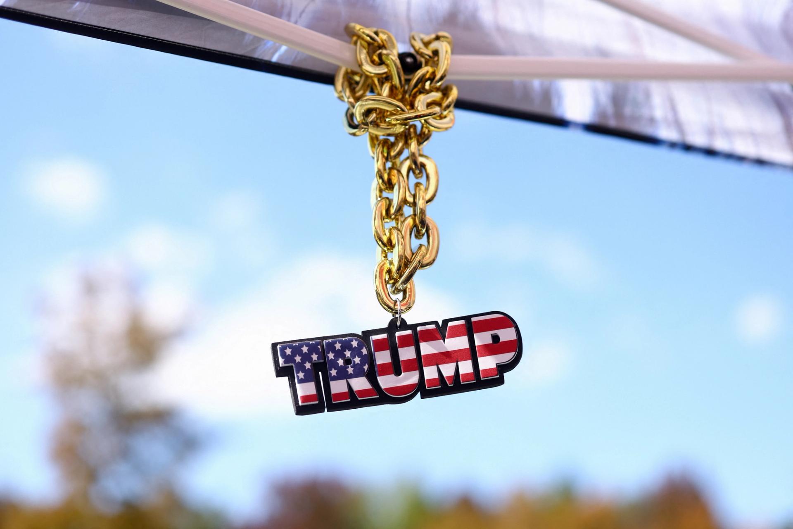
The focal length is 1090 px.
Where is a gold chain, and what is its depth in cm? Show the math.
Pixel: (400, 147)
Edges: (386, 31), (403, 312)
Span in pixels = √((403 − 386)² + (312 − 31)²) = 282 px
Real span ≈ 20.0 cm
Distance = focal length × real span / span in pixels = 1090 × 20.0 / 282 = 77.3 cm
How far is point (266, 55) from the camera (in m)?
0.848
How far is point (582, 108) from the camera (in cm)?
100.6
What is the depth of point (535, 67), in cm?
80.6
